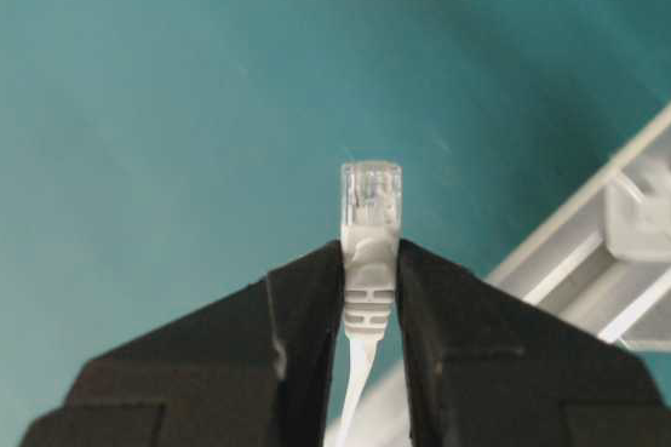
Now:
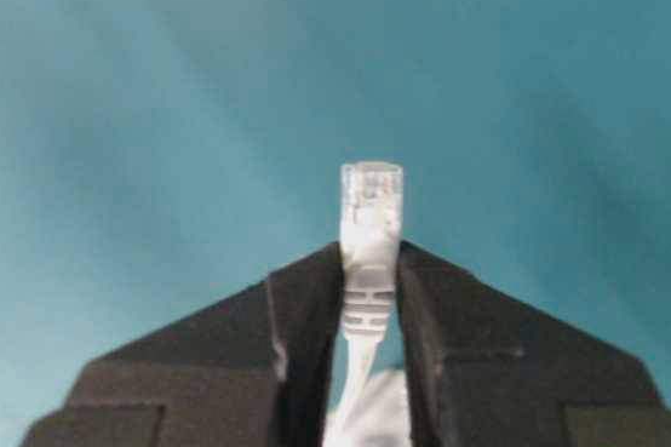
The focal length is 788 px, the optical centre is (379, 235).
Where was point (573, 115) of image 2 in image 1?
out of view
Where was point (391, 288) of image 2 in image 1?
moved
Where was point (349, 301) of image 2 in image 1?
moved
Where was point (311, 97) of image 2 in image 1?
out of view
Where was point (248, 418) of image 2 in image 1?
on the gripper
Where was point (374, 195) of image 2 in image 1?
moved
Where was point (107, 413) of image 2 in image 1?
on the gripper
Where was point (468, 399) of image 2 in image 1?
on the gripper
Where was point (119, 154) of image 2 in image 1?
out of view
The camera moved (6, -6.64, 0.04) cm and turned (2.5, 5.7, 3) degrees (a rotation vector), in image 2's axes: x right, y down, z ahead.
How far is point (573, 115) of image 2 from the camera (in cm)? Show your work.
Same point in image 1: out of view, so can't triangulate
Depth ~ 23.4 cm
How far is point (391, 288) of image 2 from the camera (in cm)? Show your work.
Same point in image 1: it moved, so can't triangulate
Depth ~ 14.7 cm
